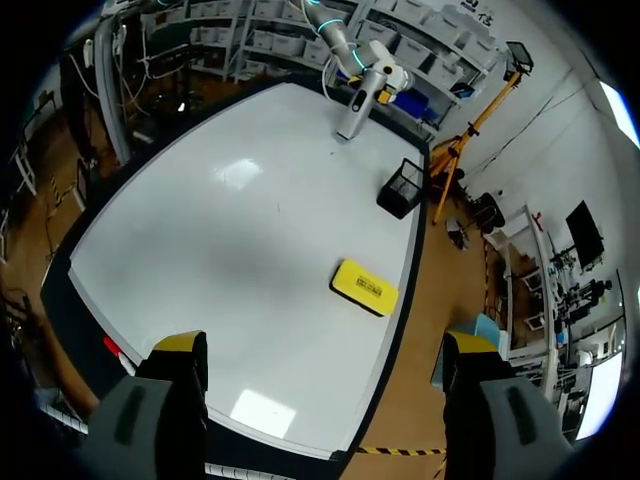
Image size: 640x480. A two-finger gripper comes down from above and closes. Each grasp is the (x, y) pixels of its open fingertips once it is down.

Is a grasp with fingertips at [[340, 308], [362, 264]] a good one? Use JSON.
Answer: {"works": true}

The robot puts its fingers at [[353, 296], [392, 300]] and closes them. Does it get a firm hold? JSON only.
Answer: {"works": false, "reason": "finger_hits_object"}

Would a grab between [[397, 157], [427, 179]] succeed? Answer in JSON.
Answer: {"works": false, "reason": "misses"}

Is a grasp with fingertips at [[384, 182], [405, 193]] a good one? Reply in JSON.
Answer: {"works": false, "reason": "finger_hits_object"}

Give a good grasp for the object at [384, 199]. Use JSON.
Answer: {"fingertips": [[392, 171], [426, 194]]}

